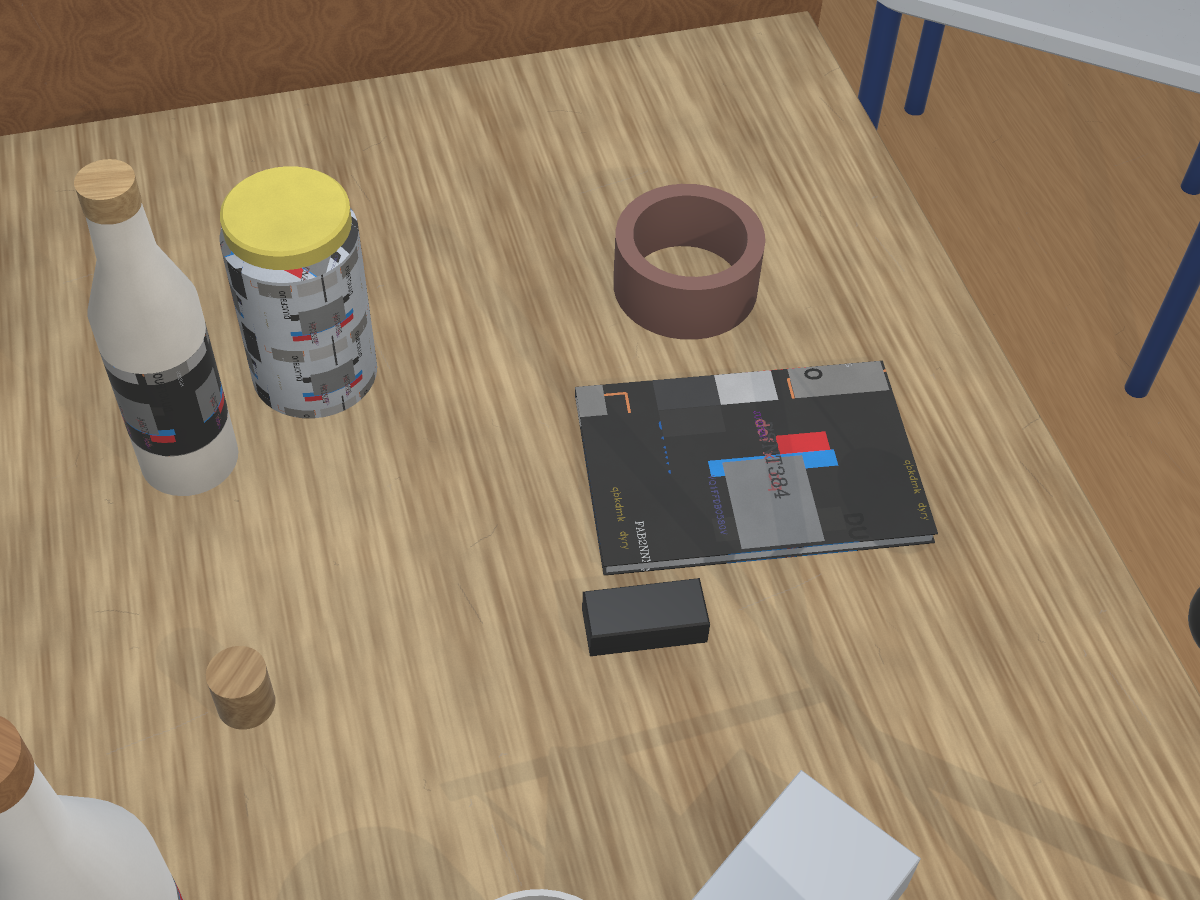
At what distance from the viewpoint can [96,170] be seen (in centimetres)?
78.4

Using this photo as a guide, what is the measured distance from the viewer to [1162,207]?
2.025 meters

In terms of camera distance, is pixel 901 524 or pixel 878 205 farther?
pixel 878 205

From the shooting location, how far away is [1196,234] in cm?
162.9

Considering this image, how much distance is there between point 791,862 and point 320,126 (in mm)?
662

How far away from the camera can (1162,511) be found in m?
1.725

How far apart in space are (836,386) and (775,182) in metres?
0.204

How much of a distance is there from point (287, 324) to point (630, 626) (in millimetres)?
267

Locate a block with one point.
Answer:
(645,617)

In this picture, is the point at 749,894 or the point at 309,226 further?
the point at 309,226

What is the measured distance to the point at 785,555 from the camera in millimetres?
928

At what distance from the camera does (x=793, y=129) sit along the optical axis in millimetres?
1164

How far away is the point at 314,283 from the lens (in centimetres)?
88.5

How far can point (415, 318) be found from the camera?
1038 mm

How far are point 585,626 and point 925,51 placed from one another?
4.532 ft

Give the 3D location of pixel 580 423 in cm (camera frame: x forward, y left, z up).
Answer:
(98.6, 1.2, 1.7)

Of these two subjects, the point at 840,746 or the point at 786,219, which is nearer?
the point at 840,746

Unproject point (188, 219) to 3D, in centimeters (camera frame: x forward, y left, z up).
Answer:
(109.0, 29.0, 16.2)
